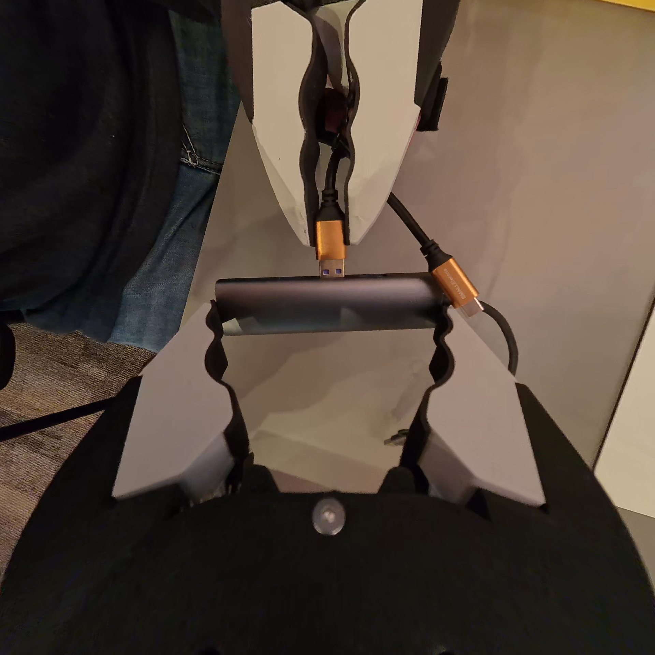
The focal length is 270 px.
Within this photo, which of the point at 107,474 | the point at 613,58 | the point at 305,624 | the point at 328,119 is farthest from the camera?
the point at 613,58

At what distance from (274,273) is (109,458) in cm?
22.2

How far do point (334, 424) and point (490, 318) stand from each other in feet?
0.581

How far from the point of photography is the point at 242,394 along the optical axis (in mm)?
278

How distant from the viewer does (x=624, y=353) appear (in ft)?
0.795

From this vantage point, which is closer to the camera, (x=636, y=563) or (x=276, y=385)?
(x=636, y=563)

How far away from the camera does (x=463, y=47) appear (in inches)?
9.41

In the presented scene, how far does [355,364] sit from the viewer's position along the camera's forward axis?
266 millimetres

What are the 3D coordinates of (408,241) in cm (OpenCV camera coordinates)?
(7.5, -8.0, 25.4)

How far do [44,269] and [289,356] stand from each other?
0.227 meters

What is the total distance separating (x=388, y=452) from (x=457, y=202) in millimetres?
243

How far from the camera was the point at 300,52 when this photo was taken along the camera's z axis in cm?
10.9

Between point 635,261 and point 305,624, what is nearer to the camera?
point 305,624

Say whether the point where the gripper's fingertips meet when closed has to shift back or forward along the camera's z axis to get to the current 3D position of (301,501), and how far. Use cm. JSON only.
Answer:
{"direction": "back", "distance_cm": 10.1}

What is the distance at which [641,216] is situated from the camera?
9.22 inches

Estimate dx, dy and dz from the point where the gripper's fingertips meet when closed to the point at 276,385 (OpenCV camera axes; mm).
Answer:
(-51, 73, 122)

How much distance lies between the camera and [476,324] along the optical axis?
0.253 meters

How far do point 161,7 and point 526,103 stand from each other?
13.12 inches

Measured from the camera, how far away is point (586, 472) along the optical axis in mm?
61

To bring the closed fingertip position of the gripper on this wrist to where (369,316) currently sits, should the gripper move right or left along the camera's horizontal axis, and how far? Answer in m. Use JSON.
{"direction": "right", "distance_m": 0.021}

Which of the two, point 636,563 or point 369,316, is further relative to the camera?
point 369,316

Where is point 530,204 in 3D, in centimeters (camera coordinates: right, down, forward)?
(17.9, -10.9, 24.2)

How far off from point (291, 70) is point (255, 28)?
23 millimetres

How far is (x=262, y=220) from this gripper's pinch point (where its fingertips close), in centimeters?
15.7

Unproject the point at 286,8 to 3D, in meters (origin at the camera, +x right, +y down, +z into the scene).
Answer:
(-0.016, -0.124, 0.107)

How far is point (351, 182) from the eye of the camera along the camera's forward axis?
0.112m

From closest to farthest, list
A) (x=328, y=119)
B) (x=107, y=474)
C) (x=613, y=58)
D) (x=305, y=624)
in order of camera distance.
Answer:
(x=305, y=624)
(x=107, y=474)
(x=328, y=119)
(x=613, y=58)
